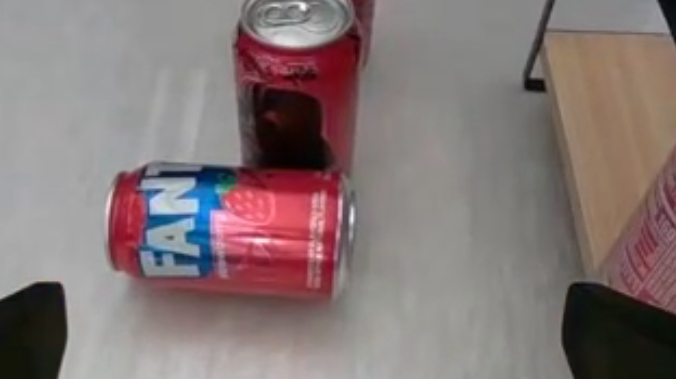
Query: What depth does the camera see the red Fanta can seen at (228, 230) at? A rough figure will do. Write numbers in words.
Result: Thirty-four centimetres
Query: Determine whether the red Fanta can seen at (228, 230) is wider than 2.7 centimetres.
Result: Yes
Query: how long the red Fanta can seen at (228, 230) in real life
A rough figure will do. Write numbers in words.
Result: Twelve centimetres
